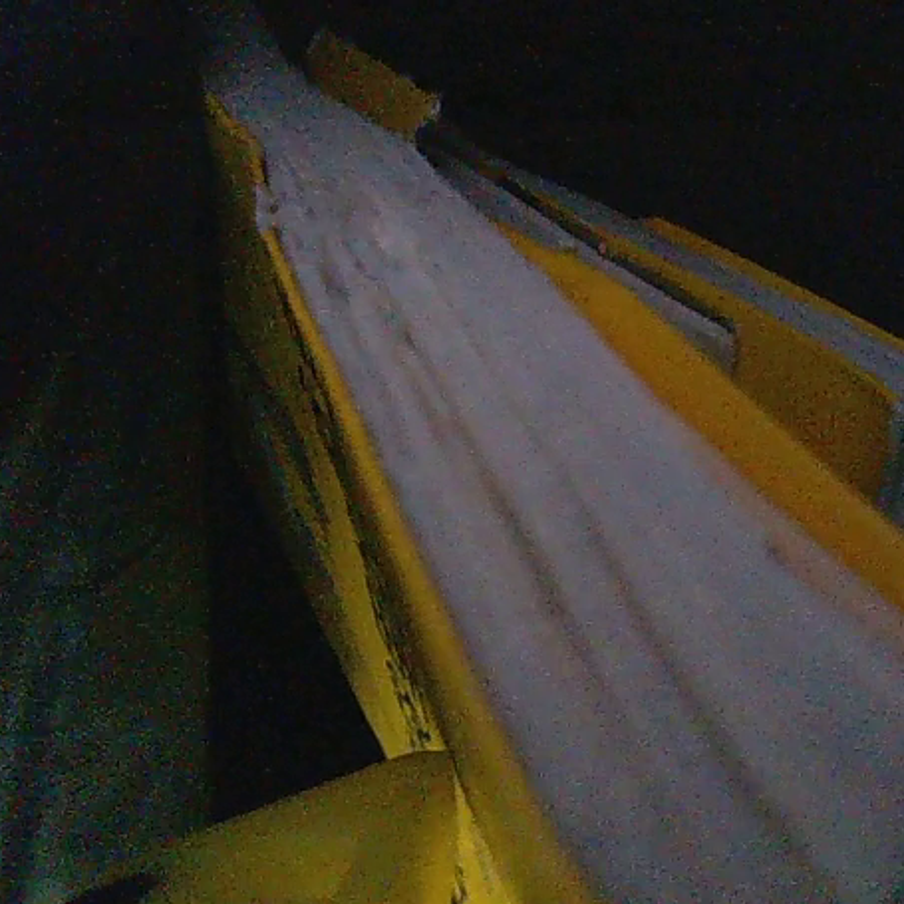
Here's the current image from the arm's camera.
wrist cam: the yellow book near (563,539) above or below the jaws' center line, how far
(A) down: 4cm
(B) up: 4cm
B
